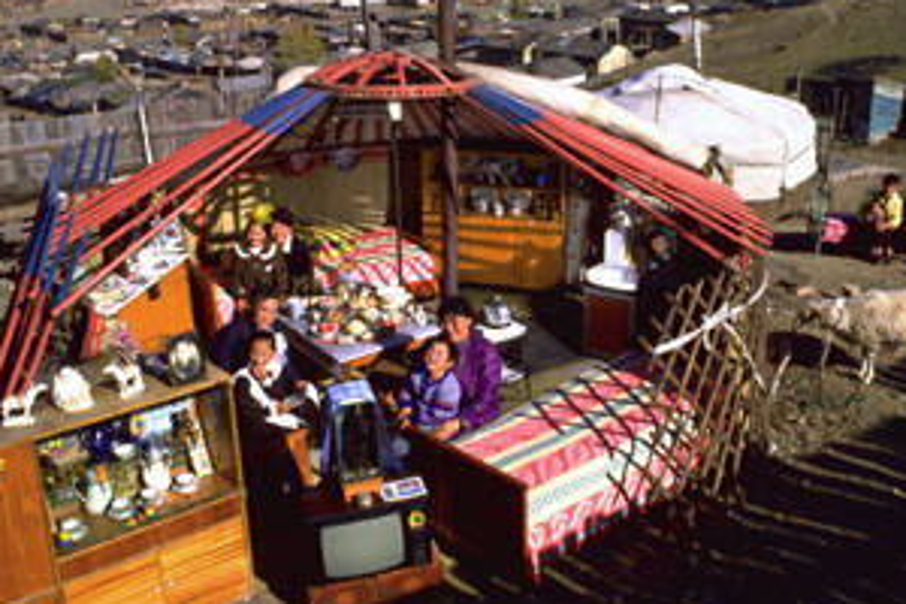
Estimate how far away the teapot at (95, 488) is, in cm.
559.4
